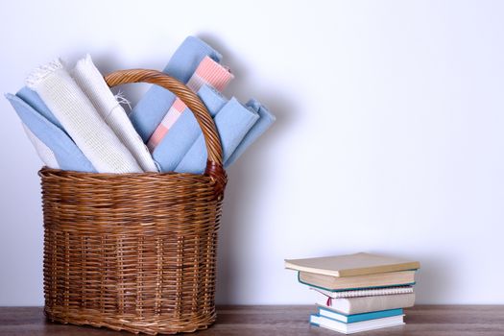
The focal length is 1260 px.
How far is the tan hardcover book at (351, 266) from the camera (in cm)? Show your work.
Edge pixels: (295, 270), (410, 259)
True size ≈ 17.3 cm
Apparent size = √((410 - 295)² + (270 - 259)²) = 116 px
Depth = focal length × true size / apparent size = 1260 × 17.3 / 116 = 187.9 cm
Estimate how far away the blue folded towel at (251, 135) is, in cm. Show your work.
Edge pixels: (274, 115), (224, 166)
True size ≈ 10.5 cm
Apparent size = √((274 - 224)² + (166 - 115)²) = 71 px
Depth = focal length × true size / apparent size = 1260 × 10.5 / 71 = 186.3 cm
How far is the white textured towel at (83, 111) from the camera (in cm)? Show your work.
Edge pixels: (40, 68), (123, 172)
True size ≈ 18.9 cm
Apparent size = √((123 - 40)² + (172 - 68)²) = 133 px
Depth = focal length × true size / apparent size = 1260 × 18.9 / 133 = 179.1 cm
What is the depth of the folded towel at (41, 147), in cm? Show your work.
Edge pixels: (24, 124), (49, 167)
True size ≈ 7.3 cm
Apparent size = √((49 - 24)² + (167 - 124)²) = 50 px
Depth = focal length × true size / apparent size = 1260 × 7.3 / 50 = 184.0 cm
